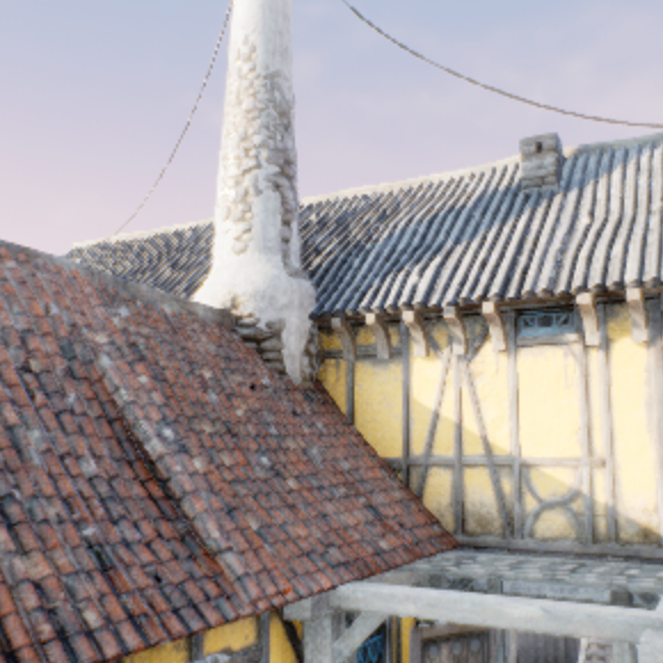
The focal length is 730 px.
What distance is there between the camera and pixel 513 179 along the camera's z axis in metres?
11.7

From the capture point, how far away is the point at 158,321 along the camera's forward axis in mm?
7770

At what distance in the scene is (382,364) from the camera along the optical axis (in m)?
9.68

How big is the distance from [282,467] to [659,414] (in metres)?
4.14

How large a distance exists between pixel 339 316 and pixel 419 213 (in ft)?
10.2

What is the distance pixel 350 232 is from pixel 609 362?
5040mm

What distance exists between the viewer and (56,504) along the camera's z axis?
4513 millimetres

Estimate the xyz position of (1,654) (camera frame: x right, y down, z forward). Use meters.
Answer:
(-1.55, 1.52, 3.39)

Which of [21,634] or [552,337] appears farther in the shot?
[552,337]

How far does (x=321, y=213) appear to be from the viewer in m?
13.4

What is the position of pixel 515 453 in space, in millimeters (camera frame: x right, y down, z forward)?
(2180, 1453, 8643)

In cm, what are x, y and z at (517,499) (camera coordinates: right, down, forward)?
(219, 197, 855)

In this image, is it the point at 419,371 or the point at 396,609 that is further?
the point at 419,371

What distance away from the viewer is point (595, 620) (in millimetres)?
5210

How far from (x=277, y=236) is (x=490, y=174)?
4292 millimetres

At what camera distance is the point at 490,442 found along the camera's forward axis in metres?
8.85

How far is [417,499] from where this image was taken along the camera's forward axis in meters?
9.05

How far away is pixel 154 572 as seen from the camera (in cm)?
470

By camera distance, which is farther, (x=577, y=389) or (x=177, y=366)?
(x=577, y=389)

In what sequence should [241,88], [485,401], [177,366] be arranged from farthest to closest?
[241,88], [485,401], [177,366]

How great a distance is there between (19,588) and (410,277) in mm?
6796

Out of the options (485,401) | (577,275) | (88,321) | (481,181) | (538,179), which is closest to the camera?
(88,321)

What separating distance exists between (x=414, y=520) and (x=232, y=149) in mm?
5473
